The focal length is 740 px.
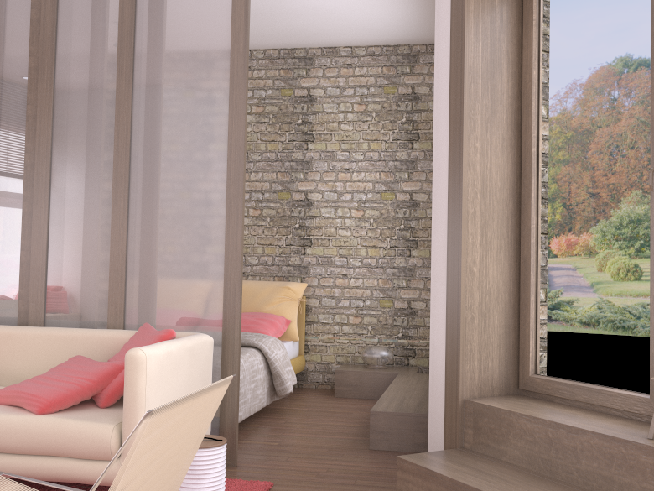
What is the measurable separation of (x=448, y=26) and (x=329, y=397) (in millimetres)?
3637

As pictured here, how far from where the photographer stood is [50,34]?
15.0 feet

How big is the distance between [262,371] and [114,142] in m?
2.03

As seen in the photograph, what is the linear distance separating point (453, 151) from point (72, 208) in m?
2.30

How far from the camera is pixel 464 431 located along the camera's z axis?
12.2 feet

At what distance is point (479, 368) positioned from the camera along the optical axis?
377 cm

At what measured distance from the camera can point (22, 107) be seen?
465cm

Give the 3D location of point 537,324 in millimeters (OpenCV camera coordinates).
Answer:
(1080, 404, 3787)

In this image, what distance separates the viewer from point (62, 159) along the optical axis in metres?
4.53

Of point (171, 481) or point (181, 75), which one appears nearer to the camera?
point (171, 481)

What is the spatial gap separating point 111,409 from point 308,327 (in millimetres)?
3596

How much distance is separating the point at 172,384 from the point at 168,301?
0.89 m

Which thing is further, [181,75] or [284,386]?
[284,386]

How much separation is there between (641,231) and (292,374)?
10.5ft

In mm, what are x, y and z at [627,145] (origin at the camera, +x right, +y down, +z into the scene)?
(1365, -453, 3336)

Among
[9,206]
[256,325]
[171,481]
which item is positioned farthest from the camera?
[256,325]

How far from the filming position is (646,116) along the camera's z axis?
10.7 ft

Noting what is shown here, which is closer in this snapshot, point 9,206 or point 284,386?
point 9,206

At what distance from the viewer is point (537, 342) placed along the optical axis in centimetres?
378

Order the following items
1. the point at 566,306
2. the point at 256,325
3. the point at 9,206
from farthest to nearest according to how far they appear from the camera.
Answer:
the point at 256,325 > the point at 9,206 > the point at 566,306

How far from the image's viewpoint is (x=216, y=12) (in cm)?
432

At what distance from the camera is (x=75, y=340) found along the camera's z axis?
4134 millimetres

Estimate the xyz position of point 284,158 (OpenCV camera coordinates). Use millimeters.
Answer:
(-405, -837, 7139)
